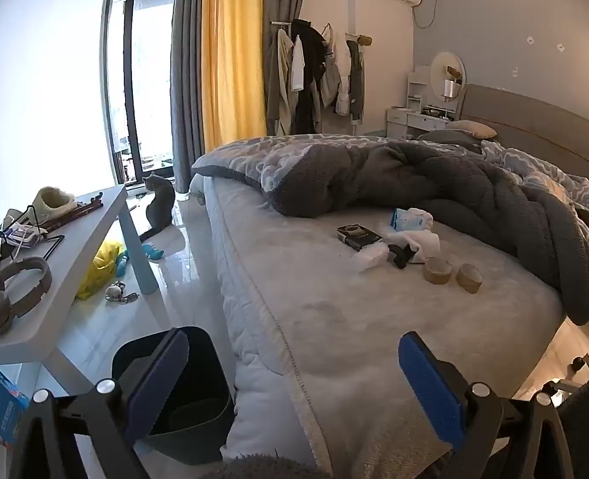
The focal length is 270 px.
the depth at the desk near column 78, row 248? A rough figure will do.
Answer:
427 millimetres
